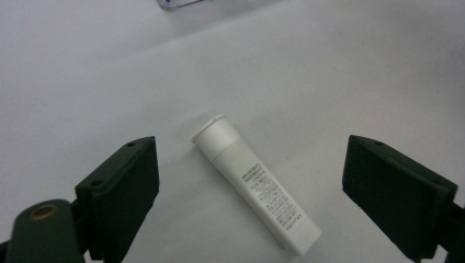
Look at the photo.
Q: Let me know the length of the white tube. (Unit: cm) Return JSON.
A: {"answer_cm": 8.6}
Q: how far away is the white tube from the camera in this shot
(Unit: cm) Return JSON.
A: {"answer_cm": 13.0}
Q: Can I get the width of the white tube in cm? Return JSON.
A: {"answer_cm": 2.0}
